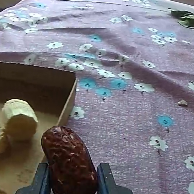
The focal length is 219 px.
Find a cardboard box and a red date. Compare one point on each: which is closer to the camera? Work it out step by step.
Cardboard box: at (4, 71), depth ≈ 26.4 cm
Red date: at (69, 164), depth ≈ 10.7 cm
Comparison: 10.7 < 26.4
Answer: red date
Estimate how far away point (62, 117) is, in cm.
19.7
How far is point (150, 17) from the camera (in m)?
0.48
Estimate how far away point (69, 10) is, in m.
0.50
